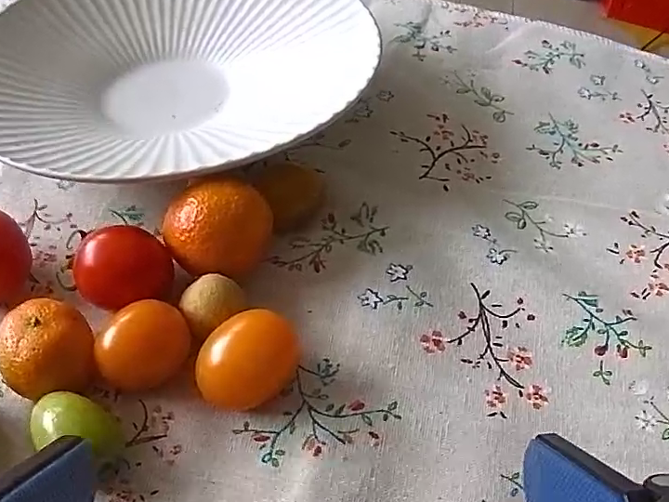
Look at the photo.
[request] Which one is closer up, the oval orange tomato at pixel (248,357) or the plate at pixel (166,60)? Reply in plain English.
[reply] In this photo, of the oval orange tomato at pixel (248,357) and the plate at pixel (166,60), the one closer to the camera is the oval orange tomato.
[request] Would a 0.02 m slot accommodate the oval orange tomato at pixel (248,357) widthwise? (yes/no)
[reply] no
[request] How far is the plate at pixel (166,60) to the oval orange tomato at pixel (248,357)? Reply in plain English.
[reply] The distance of the plate at pixel (166,60) from the oval orange tomato at pixel (248,357) is about 20.6 cm.
